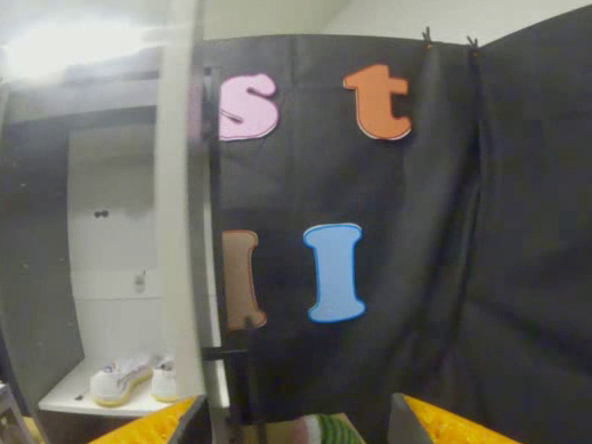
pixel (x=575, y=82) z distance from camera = 0.664 m
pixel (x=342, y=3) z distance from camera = 1.786 m
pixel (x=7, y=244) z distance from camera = 0.479 m
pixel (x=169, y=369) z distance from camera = 0.599 m
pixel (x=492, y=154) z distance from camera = 0.934 m
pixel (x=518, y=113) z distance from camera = 0.844 m
